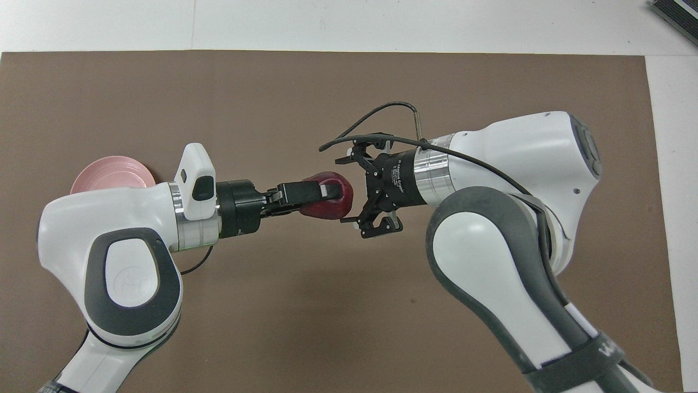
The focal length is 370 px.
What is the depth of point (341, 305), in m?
0.849
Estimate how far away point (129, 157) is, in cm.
88.0
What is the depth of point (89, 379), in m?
0.426
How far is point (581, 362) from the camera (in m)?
0.271
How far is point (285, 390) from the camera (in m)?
0.820
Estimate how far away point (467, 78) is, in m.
0.927
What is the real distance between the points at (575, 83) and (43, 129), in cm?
129.9
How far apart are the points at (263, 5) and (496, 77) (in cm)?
61.4
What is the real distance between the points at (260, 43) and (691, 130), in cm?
107.9
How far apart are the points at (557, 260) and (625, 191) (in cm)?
70.6
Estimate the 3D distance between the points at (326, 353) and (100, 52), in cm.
91.2
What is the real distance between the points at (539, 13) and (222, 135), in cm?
85.9
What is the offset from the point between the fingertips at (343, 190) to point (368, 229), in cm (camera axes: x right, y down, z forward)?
3.8, 5.8, -5.4
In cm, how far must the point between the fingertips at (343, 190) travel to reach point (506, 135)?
28.4
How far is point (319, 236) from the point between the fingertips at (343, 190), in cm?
28.7
